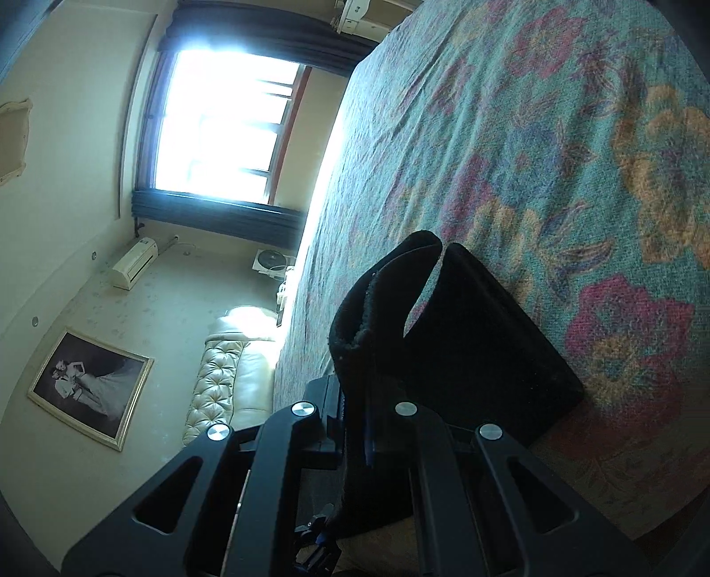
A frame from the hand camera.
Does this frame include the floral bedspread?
yes
